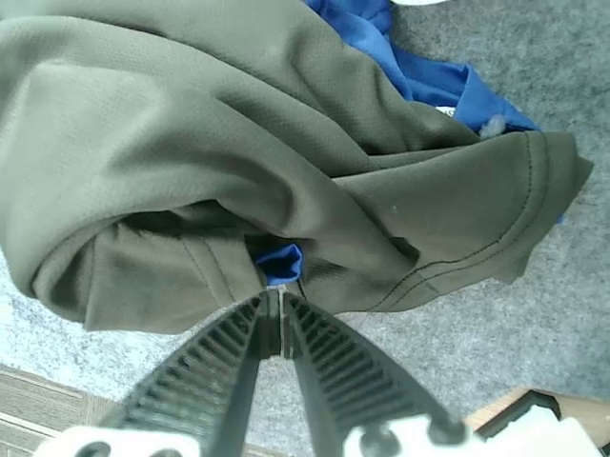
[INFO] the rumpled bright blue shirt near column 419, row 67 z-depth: 20.3 centimeters
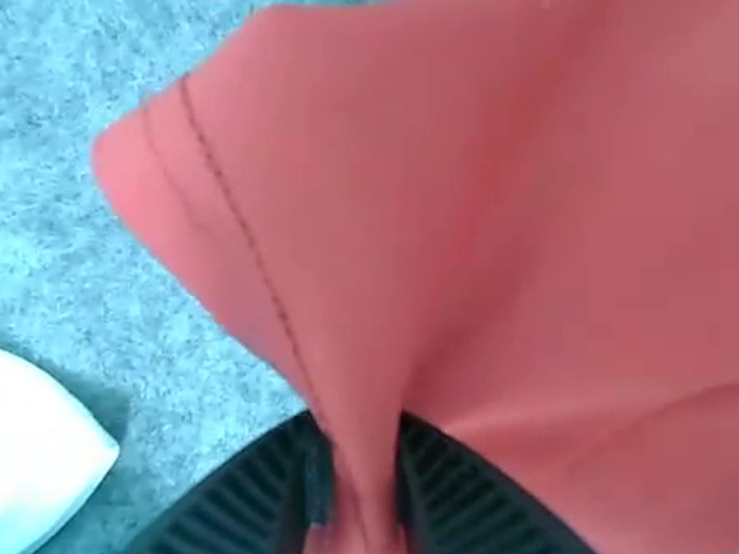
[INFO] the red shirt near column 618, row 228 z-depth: 15.2 centimeters
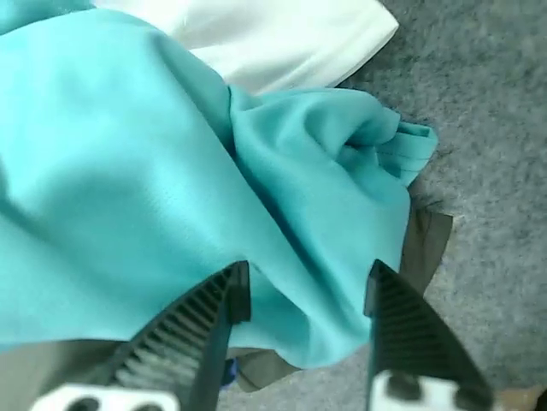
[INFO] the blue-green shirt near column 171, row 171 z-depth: 12.1 centimeters
